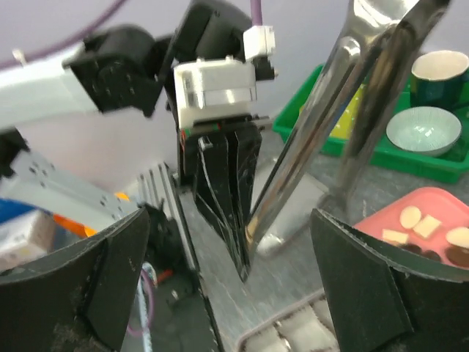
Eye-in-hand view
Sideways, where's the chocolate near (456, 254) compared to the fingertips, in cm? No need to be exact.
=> About 31 centimetres to the right.
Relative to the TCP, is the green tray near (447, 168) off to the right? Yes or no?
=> yes
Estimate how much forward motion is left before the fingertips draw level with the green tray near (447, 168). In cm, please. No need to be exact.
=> Around 21 centimetres to go.
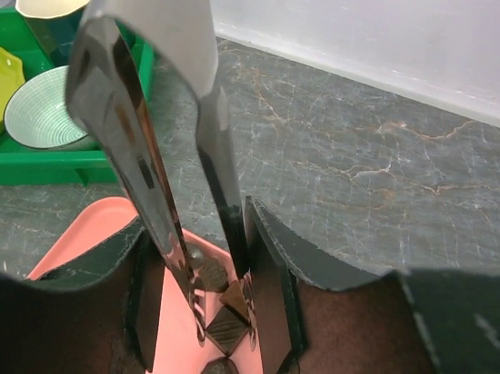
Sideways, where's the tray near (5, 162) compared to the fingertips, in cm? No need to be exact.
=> About 18 centimetres to the left.
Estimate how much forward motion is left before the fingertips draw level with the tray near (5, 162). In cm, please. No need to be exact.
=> Around 12 centimetres to go.
